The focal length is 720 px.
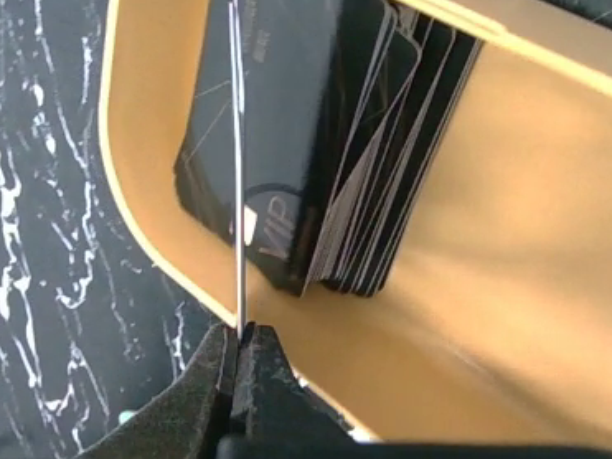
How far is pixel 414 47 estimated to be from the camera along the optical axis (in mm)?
166

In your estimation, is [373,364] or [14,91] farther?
[14,91]

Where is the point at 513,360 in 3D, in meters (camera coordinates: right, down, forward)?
(0.056, 0.036, 0.194)

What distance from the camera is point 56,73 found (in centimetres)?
29.6

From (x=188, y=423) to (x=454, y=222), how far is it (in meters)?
0.120

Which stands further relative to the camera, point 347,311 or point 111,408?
point 111,408

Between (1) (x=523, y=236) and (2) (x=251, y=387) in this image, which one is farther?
(1) (x=523, y=236)

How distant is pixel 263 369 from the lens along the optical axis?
0.367 ft

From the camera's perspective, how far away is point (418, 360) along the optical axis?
200mm

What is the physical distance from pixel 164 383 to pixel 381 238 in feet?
0.514

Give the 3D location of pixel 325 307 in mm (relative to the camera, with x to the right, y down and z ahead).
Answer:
(5, 22, 204)

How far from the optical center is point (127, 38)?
200mm

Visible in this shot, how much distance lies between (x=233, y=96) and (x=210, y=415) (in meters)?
0.109

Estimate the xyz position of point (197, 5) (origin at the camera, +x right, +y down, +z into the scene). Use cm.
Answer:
(-3.0, -6.2, 20.0)

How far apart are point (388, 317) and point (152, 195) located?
0.263 ft

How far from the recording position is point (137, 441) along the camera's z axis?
8.2 centimetres

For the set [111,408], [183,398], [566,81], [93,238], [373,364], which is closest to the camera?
[183,398]

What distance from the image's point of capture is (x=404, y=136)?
18.1cm

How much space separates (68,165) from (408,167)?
0.181 meters

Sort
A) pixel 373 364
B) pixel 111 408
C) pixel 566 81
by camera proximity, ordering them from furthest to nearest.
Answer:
pixel 111 408 > pixel 373 364 > pixel 566 81

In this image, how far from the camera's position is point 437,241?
0.648ft

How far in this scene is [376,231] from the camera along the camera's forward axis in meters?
0.198
